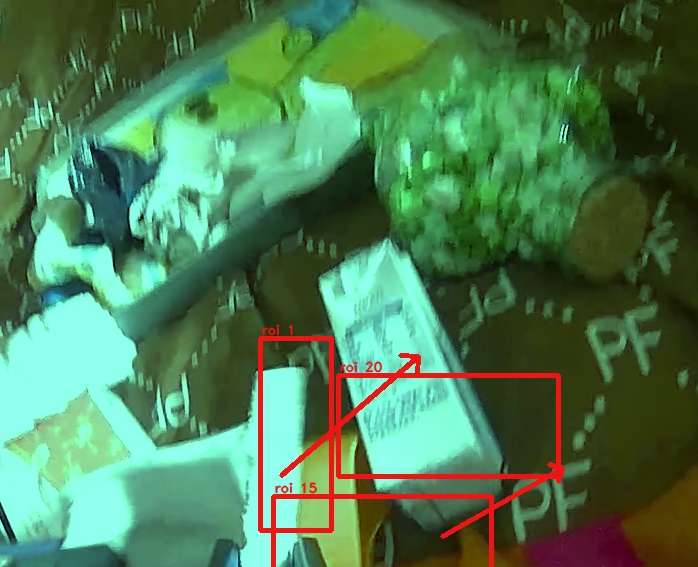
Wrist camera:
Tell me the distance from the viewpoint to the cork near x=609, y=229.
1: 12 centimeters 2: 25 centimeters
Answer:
2
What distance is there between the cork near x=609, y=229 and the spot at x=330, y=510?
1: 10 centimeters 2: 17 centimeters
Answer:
2
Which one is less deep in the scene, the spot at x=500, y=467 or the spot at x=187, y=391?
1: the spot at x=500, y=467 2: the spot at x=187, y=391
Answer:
1
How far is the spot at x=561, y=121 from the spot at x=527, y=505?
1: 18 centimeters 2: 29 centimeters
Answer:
1
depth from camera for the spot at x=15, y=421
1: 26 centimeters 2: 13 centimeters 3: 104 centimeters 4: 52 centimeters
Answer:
1
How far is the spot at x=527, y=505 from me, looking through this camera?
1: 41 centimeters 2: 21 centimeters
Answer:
2
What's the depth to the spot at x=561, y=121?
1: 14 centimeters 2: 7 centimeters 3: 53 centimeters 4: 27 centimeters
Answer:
4
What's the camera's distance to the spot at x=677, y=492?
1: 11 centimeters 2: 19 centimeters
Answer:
2
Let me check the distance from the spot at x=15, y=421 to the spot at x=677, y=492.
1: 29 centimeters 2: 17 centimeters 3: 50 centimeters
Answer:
1
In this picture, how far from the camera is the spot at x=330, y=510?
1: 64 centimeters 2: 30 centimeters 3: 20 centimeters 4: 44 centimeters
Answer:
3
